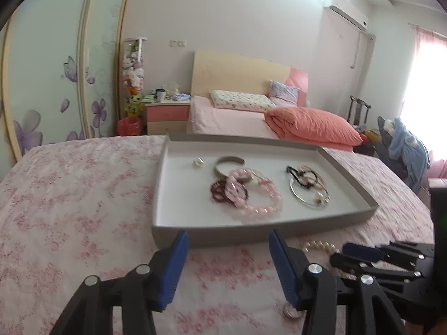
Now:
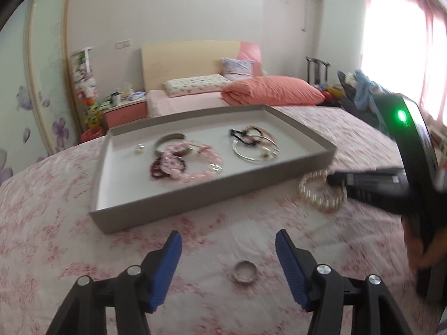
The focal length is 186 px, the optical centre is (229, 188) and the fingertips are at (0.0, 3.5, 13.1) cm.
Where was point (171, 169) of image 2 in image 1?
[236, 197]
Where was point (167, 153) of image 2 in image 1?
[232, 179]
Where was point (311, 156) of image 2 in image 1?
[358, 212]
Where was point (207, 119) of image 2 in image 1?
[266, 149]
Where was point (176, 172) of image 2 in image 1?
[240, 202]
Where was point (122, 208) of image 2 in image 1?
[188, 230]
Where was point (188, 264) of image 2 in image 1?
[244, 294]
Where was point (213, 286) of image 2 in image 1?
[266, 318]
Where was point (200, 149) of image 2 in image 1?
[261, 181]
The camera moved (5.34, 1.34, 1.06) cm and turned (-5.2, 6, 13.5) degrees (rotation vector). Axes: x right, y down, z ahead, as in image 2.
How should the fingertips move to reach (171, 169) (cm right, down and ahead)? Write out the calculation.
Match in image 1: (236, 197)
Lens distortion: small
Without the rotation = (236, 197) rotated by (5.2, -6, -13.5) degrees = (217, 181)
Disparity in x = 217 − 171 = 46 px
Pixels from centre = 217 − 229 = -12 px
Depth = (focal length × move right − pixels from centre × move ahead) / disparity = (186 × 5.34 − (-12) × 1.06) / 46 = (993.24 − (-12.72)) / 46 = 1005.96 / 46 = 21.9 cm
Right of the camera ≈ -7.1 cm
Down from the camera ≈ -2.4 cm
From the fingertips = (right, down, depth) − fingertips = (-7.1, -2.4, 21.9) − (0.0, 3.5, 13.1) = (-7.1, -5.9, 8.8) cm
Between the fingers? no
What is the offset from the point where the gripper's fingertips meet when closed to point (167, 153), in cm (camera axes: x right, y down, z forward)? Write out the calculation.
Match in image 1: (232, 179)
Lens distortion: too large to triangulate
Depth ≈ 22.8 cm
Right of the camera ≈ -7.9 cm
Down from the camera ≈ -4.5 cm
From the fingertips = (right, down, depth) − fingertips = (-7.9, -4.5, 22.8) − (0.0, 3.5, 13.1) = (-7.9, -8.0, 9.7) cm
Between the fingers? no
